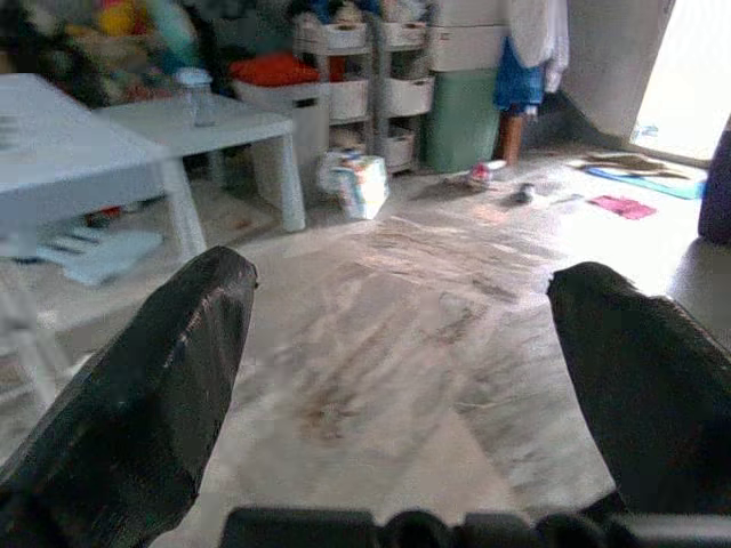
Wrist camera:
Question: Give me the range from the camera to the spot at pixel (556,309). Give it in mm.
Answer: 106 millimetres

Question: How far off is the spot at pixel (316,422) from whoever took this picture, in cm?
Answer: 105.3 centimetres

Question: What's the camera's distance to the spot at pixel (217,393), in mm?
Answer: 78 millimetres

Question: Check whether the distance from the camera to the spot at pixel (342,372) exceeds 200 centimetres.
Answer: no

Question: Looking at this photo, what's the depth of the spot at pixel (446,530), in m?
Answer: 0.054 metres

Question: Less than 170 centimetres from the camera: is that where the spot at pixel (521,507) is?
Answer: yes

